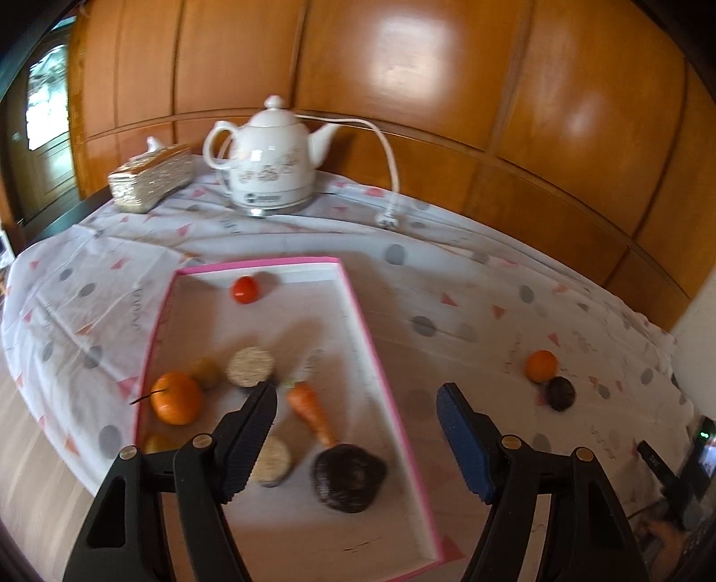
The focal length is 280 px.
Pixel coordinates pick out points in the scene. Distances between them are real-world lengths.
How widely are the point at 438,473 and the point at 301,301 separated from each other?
20.8 cm

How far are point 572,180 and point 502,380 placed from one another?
409 mm

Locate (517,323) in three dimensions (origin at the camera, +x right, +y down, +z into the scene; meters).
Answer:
(0.221, 0.017, 0.331)

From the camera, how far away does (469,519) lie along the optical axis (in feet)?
0.50

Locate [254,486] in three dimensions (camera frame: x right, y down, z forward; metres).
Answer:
(-0.070, 0.120, 0.152)

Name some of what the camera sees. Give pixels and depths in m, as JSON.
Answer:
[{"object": "dark round fruit", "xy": [561, 393], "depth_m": 0.234}, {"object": "dark lumpy fruit", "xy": [349, 477], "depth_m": 0.145}, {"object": "carrot", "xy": [311, 412], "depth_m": 0.187}, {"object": "pink-rimmed tray", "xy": [343, 358], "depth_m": 0.242}, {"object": "tomato", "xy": [245, 290], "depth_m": 0.258}]

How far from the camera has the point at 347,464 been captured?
15.1 cm

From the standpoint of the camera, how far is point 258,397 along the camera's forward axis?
9.4 cm

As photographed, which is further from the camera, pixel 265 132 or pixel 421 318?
pixel 265 132

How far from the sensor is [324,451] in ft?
0.51

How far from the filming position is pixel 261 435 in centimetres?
8.9

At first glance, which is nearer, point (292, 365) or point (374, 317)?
point (292, 365)

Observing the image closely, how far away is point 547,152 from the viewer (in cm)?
33.7

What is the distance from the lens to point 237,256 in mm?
325

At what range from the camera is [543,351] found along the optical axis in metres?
0.26

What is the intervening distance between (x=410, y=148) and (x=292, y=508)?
0.53 meters

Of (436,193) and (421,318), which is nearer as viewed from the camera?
(421,318)

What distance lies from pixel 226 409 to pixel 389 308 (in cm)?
19.3
